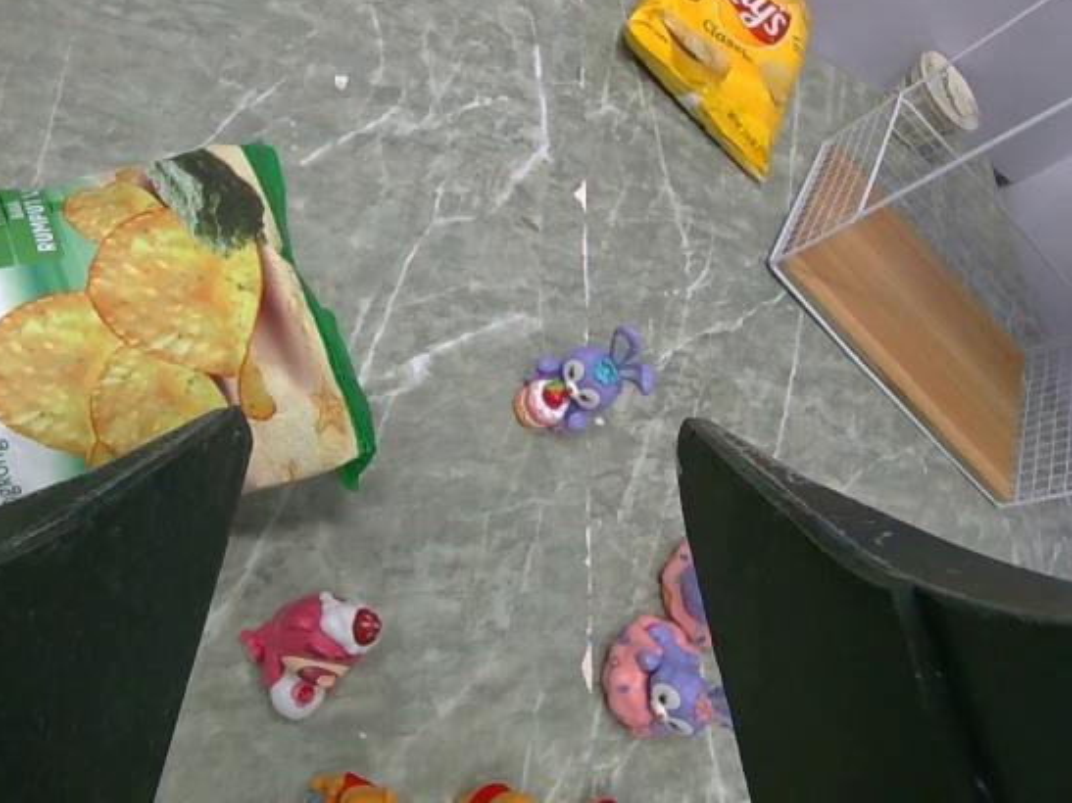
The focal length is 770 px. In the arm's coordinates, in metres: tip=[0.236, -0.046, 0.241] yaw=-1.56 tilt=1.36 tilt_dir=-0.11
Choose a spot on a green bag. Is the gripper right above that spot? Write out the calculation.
Green bag: at (120, 324)
Where the gripper would land: (208, 577)
Offset right in the image ≈ -0.059 m
Offset up in the image ≈ 0.068 m
Image right, in the arm's axes = (cos(yaw), sin(yaw)) = (cos(-1.56), sin(-1.56)) = (0.011, -1.000)
Image up, in the arm's axes = (-sin(yaw), cos(yaw)) = (1.000, 0.011)
Move = offset right × image right + offset up × image up = -0.059 × (0.011, -1.000) + 0.068 × (1.000, 0.011) = (0.067, 0.060) m
New position = tip + move = (0.236, -0.046) + (0.067, 0.060) = (0.303, 0.014) m
Distance to move = √(0.067² + 0.060²) = 0.090 m
Lined up (within 0.02 m)? 0.090 ≥ 0.02, so no
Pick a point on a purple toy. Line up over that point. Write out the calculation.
Purple toy: at (584, 388)
Where the gripper would land: (208, 577)
Offset right in the image ≈ 0.171 m
Offset up in the image ≈ 0.108 m
Image right, in the arm's axes = (cos(yaw), sin(yaw)) = (cos(-1.56), sin(-1.56)) = (0.011, -1.000)
Image up, in the arm's axes = (-sin(yaw), cos(yaw)) = (1.000, 0.011)
Move = offset right × image right + offset up × image up = 0.171 × (0.011, -1.000) + 0.108 × (1.000, 0.011) = (0.110, -0.170) m
New position = tip + move = (0.236, -0.046) + (0.110, -0.170) = (0.346, -0.216) m
Distance to move = √(0.110² + (-0.170)²) = 0.202 m
Already lined up (within 0.02 m)? 0.202 ≥ 0.02, so no
